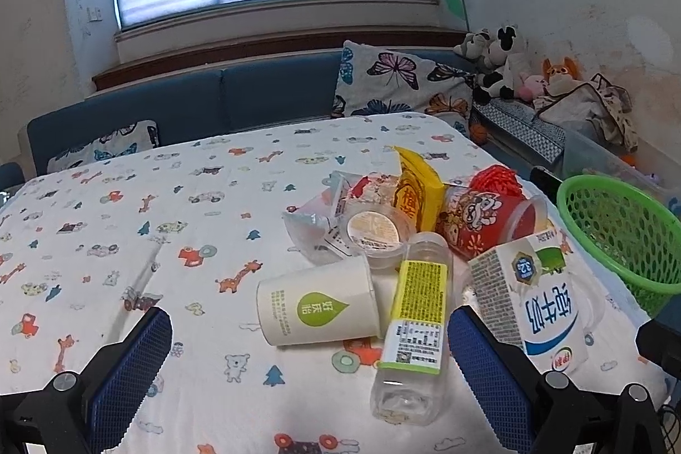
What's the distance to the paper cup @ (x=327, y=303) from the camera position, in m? 0.22
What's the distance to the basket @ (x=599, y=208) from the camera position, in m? 0.43
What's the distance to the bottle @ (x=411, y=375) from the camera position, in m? 0.17
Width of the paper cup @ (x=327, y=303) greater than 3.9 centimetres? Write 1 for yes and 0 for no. 1
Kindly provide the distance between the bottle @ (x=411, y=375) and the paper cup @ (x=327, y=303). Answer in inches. 3
